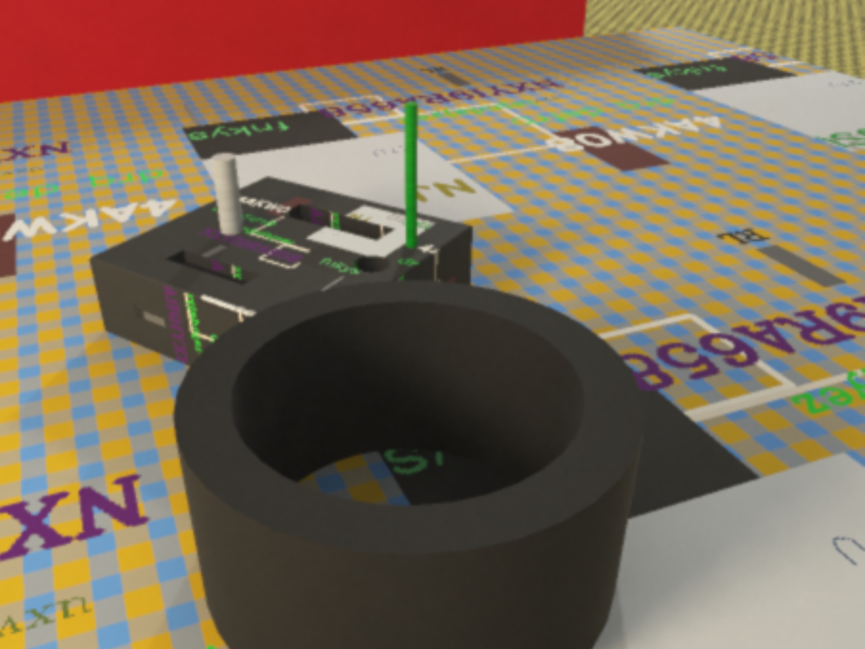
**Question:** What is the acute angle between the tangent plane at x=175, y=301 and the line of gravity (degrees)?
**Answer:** 0 degrees

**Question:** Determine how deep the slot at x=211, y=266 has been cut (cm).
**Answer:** 0.4 cm

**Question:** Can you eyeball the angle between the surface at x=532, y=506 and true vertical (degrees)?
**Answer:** 90 degrees

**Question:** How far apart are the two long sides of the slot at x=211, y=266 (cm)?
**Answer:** 0.8 cm

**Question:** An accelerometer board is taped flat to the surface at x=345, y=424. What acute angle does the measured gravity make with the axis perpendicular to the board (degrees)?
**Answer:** 90 degrees

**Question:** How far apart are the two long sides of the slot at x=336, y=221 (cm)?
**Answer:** 1.2 cm

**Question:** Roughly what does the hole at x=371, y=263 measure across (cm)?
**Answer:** 1.2 cm

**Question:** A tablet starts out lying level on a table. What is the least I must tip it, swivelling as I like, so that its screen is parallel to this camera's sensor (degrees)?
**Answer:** 60 degrees

